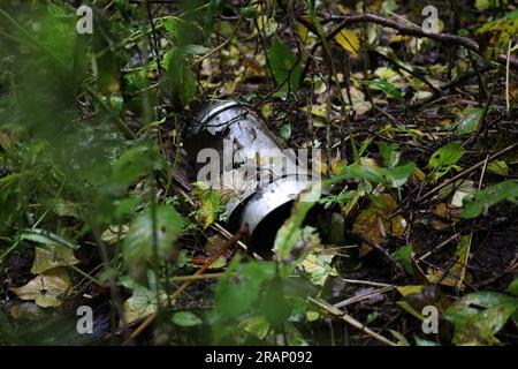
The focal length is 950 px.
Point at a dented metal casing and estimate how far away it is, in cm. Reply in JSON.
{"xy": [248, 167], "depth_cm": 138.2}
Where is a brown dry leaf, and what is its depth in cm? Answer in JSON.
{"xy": [46, 288], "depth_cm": 130.8}
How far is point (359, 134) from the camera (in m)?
1.55
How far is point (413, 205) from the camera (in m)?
1.33
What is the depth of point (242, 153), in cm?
143.6
